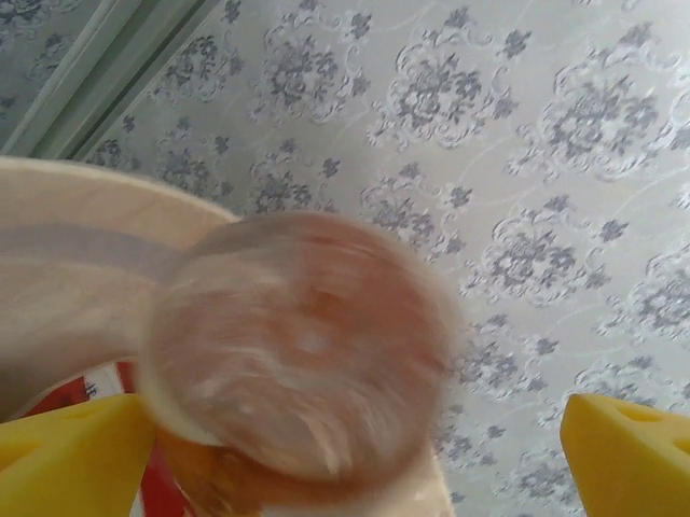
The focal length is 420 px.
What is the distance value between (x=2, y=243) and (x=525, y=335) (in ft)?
0.906

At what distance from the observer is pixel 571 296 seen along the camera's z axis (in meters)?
0.260

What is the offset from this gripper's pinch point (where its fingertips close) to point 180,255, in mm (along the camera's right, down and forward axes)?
(-66, -36, 68)

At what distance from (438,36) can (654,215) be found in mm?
154

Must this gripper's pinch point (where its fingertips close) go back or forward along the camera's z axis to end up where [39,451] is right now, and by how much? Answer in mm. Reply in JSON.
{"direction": "back", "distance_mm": 27}

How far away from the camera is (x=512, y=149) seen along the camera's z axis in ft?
0.786

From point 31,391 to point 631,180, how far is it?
30.4 cm

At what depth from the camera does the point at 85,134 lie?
33.1 cm

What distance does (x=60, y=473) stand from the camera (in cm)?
6.6

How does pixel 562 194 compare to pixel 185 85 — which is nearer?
pixel 562 194

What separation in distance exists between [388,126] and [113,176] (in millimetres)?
175

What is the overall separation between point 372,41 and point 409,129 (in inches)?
2.14

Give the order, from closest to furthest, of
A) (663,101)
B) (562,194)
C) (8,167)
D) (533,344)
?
(8,167)
(663,101)
(562,194)
(533,344)

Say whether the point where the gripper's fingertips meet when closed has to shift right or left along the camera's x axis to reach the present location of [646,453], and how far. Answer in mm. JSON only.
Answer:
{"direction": "right", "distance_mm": 46}

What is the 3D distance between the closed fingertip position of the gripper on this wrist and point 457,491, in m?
0.325

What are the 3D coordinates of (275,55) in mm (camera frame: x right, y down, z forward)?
(-47, -129, 267)

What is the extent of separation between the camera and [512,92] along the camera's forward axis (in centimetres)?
22.8

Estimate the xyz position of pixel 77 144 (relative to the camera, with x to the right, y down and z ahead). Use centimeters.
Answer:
(-22.1, -9.3, 33.9)

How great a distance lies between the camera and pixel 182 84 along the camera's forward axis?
11.76 inches

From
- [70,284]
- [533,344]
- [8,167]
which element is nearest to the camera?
[8,167]

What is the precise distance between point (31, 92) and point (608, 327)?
41.5cm

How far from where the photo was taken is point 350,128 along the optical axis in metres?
0.268

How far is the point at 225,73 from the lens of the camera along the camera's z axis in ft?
0.932

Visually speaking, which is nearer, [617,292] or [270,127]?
[617,292]

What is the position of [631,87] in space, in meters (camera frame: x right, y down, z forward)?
(0.141, -0.086, 0.209)

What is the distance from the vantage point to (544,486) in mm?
324
